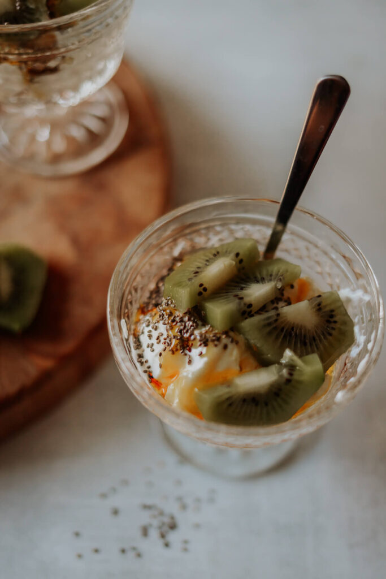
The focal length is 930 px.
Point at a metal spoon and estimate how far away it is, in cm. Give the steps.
Position in the image: (309, 149)
Endpoints: (265, 259), (338, 76)
Size in the image = sqrt((338 - 265)^2 + (259 - 76)^2) = 197 px
Actual size ≈ 7.5 cm
Distance = focal length * actual size / size in the image = 930 * 7.5 / 197 = 35.4 cm
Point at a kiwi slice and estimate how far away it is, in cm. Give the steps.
Position in the image: (264, 392)
Endpoints: (201, 413), (322, 372)
Size in the image = sqrt((322 - 201)^2 + (413 - 372)^2) = 128 px
Actual size ≈ 4.7 cm
Distance = focal length * actual size / size in the image = 930 * 4.7 / 128 = 34.1 cm
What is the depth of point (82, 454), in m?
0.407
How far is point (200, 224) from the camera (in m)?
0.399
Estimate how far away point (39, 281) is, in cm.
41.9
